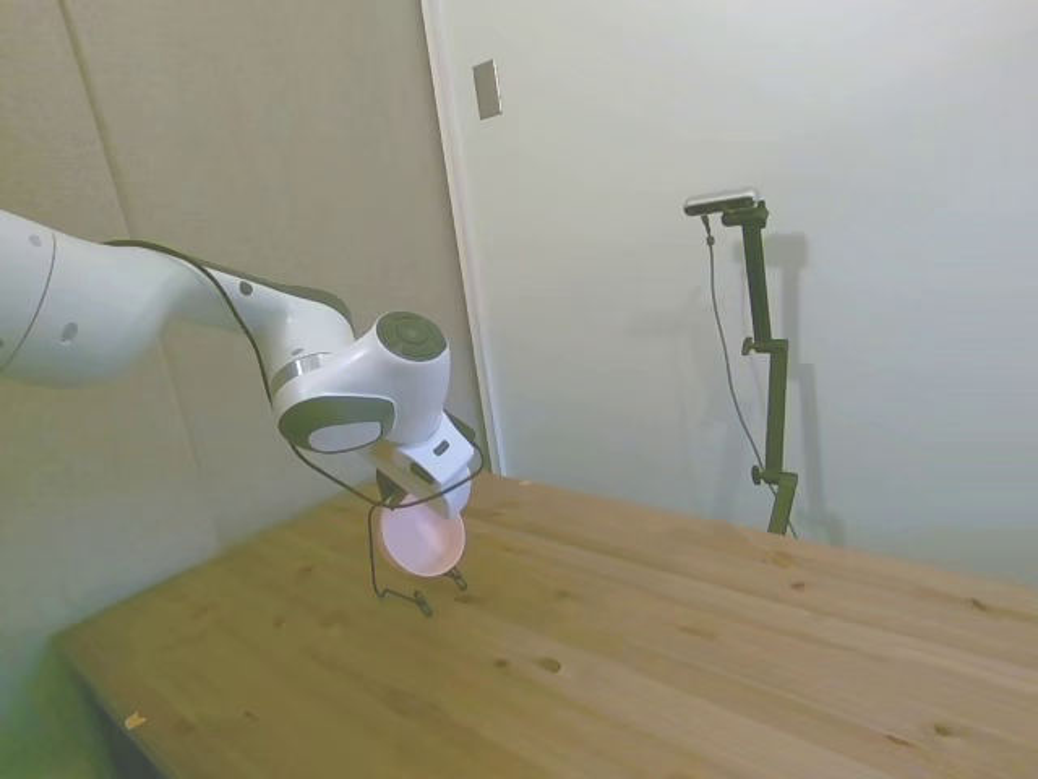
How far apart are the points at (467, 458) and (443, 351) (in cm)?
15.0
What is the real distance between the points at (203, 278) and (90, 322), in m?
0.147
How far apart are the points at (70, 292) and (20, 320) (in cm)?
3.3
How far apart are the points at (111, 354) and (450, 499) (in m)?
0.375
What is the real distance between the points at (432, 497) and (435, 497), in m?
0.007
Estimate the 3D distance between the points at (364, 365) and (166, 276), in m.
0.177
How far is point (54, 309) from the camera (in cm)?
41.5
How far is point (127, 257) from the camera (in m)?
0.485
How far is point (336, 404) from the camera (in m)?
0.595
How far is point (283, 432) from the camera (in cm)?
60.8
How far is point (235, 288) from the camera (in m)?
0.599
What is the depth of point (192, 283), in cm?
55.4
